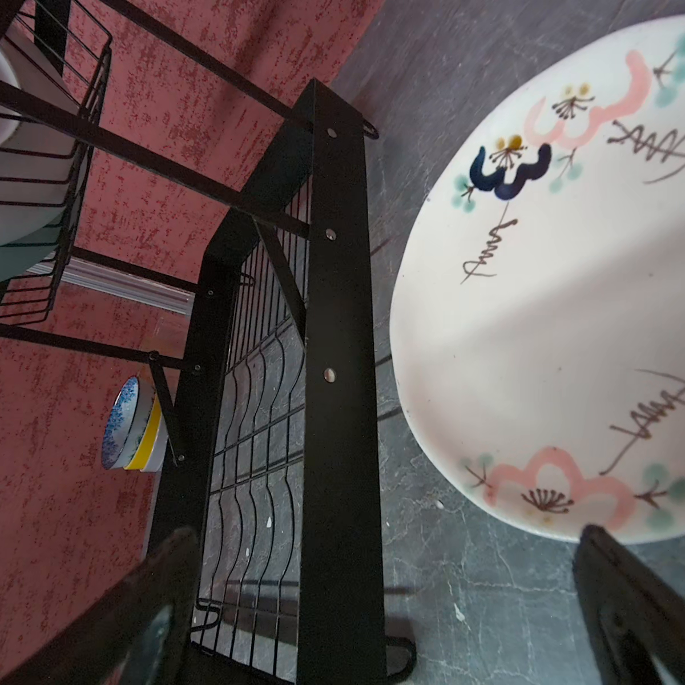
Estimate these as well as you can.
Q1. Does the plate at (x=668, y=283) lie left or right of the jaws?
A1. Right, that's it.

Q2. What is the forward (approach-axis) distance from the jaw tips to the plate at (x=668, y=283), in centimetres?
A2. Close to 7.0 cm.

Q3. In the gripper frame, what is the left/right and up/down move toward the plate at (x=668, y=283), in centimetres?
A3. Shift 10.6 cm right and 3.9 cm up.

